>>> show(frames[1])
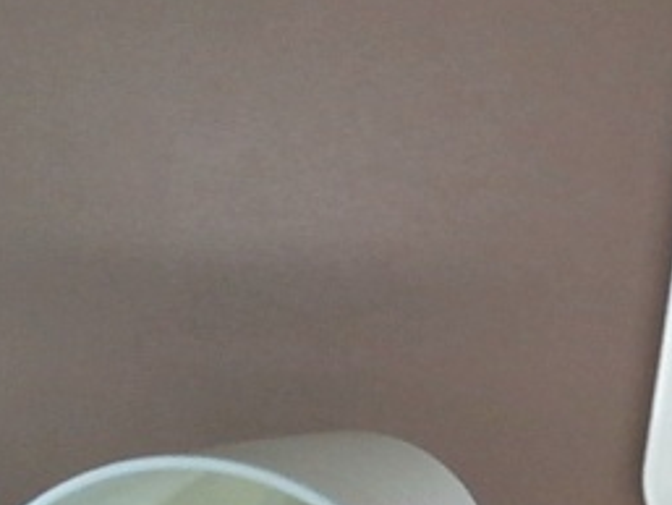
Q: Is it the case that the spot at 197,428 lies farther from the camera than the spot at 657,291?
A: yes
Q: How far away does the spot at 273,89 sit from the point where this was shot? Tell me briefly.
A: Roughly 40.0cm from the viewpoint.
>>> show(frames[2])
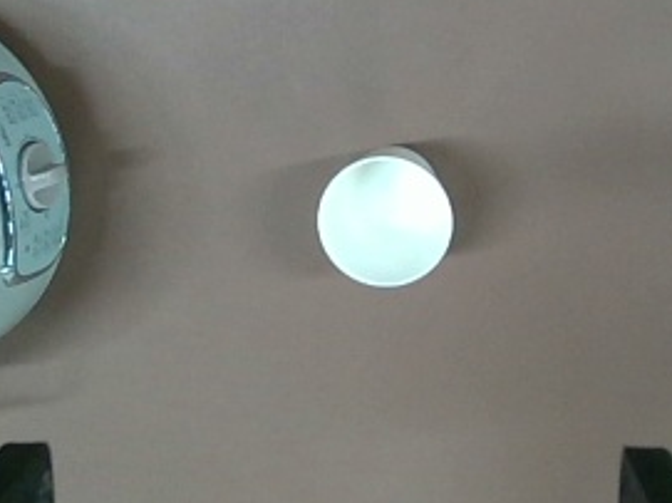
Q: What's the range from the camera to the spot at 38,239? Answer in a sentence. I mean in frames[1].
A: The camera is 44.6cm from the spot at 38,239.
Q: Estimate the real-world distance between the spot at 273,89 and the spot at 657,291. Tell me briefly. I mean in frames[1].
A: ~16.4cm
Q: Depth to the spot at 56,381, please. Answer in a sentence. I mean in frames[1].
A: The camera is 44.2cm from the spot at 56,381.
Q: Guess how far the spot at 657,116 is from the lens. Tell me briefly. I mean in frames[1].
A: Looks like 33.7cm.
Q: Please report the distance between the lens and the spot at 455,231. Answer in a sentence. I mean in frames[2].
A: The depth is 63.4cm.
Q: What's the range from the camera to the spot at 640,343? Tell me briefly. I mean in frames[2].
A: Roughly 64.1cm.
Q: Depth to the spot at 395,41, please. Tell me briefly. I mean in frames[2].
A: Close to 60.2cm.
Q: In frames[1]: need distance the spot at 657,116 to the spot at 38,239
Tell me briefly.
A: Estimated: 25.7cm.
